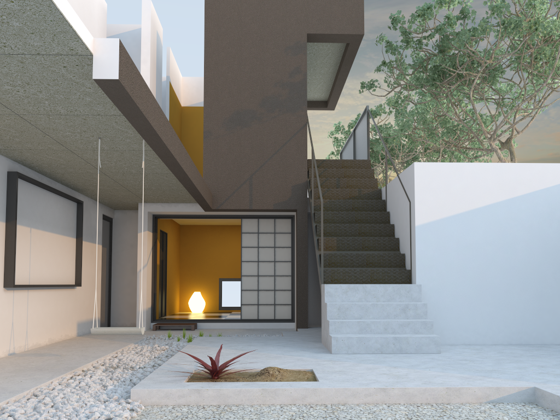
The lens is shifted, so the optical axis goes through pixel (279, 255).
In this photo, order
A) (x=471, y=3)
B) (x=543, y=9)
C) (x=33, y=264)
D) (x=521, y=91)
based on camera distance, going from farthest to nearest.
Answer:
1. (x=471, y=3)
2. (x=521, y=91)
3. (x=543, y=9)
4. (x=33, y=264)

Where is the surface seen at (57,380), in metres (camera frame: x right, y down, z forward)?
(-1.88, 1.06, 4.08)

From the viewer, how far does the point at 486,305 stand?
5.92 m

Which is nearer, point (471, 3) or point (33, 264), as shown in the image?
point (33, 264)

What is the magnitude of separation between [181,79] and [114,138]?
7726 millimetres

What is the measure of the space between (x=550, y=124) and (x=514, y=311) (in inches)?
595

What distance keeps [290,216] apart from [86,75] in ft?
18.8

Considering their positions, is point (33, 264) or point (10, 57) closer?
point (10, 57)

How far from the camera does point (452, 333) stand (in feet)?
19.3

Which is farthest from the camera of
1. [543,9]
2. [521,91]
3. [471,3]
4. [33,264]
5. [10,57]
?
[471,3]

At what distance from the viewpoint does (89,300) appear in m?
7.84

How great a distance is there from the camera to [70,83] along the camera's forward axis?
3.35m

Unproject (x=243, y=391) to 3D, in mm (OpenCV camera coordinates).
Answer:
(-257, 962, 3409)

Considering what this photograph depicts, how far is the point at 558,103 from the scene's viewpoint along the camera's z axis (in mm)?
17883

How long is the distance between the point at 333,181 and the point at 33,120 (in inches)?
189

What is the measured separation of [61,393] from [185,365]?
3.56 ft

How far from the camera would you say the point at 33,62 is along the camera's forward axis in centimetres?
303

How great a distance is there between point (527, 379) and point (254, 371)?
85.8 inches

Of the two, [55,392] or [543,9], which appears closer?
[55,392]

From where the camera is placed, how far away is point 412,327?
5324 mm

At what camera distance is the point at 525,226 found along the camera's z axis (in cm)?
599

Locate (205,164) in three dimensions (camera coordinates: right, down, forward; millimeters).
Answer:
(-1248, -1517, 8069)

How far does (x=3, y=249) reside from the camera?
526 cm
